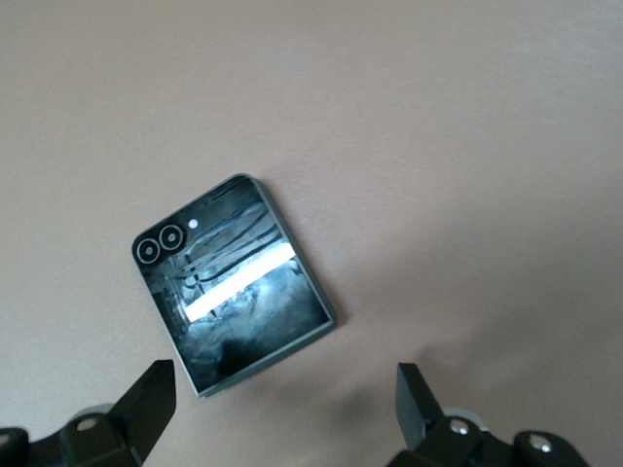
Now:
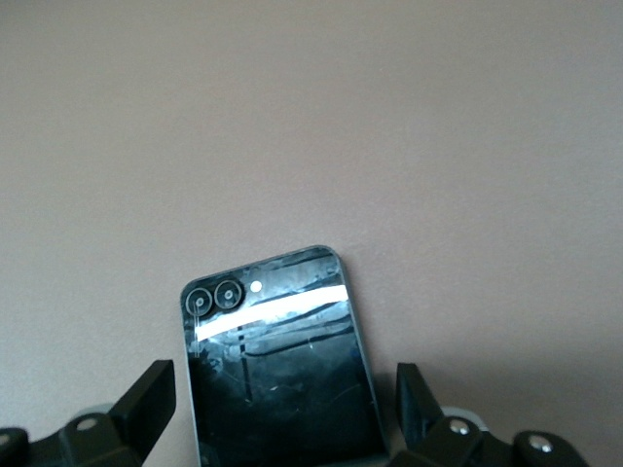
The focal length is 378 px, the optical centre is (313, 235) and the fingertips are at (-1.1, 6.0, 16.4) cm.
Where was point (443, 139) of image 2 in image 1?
[328, 54]
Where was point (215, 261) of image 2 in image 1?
[153, 214]
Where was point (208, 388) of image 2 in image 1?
[177, 317]
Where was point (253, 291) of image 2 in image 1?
[192, 228]
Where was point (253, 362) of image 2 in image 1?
[208, 285]
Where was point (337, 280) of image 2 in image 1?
[258, 199]
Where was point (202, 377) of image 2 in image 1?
[170, 310]
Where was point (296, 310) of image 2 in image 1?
[231, 234]
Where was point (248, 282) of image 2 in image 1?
[186, 222]
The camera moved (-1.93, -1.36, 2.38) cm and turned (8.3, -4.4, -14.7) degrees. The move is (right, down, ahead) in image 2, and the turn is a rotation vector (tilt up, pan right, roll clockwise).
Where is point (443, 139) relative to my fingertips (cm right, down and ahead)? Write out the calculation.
Same point in image 1: (328, 54)
Lens distortion: small
With the camera's turn undone = (328, 54) rotated by (-8.3, 4.4, 14.7) degrees = (392, 128)
Shift in x = 392 − 443 = -51 px
Pixels from centre = 392 − 313 = 79 px
Depth = (focal length × move right − pixels from centre × move ahead) ÷ shift = (378 × (-1.93) − 79 × 2.38) ÷ (-51) = (-729.54 − 188.02) ÷ (-51) = -917.56 ÷ (-51) = 18.0 cm
Right of the camera = (x − centre x) × depth ÷ focal length = (443 − 313) × 18.0 ÷ 378 = 6.2 cm
Down from the camera = (y − centre y) × depth ÷ focal length = (139 − 235) × 18.0 ÷ 378 = -4.6 cm
From the fingertips = (right, down, depth) − fingertips = (6.2, -4.6, 18.0) − (-1.1, 6.0, 16.4) = (7.3, -10.6, 1.6) cm
Between the fingers? no
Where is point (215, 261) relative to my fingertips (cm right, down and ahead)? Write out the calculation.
Same point in image 1: (153, 214)
Lens distortion: small
With the camera's turn undone = (153, 214) rotated by (-8.3, 4.4, 14.7) degrees = (190, 233)
Shift in y = 233 − 261 = -28 px
Pixels from centre = 233 − 235 = -2 px
Depth = (focal length × move down − pixels from centre × move ahead) ÷ shift = (378 × (-1.36) − (-2) × 2.38) ÷ (-28) = (-514.08 − (-4.76)) ÷ (-28) = -509.32 ÷ (-28) = 18.2 cm
Right of the camera = (x − centre x) × depth ÷ focal length = (215 − 313) × 18.2 ÷ 378 = -4.7 cm
Down from the camera = (y − centre y) × depth ÷ focal length = (261 − 235) × 18.2 ÷ 378 = 1.3 cm
From the fingertips = (right, down, depth) − fingertips = (-4.7, 1.3, 18.2) − (-1.1, 6.0, 16.4) = (-3.6, -4.7, 1.8) cm
Between the fingers? no
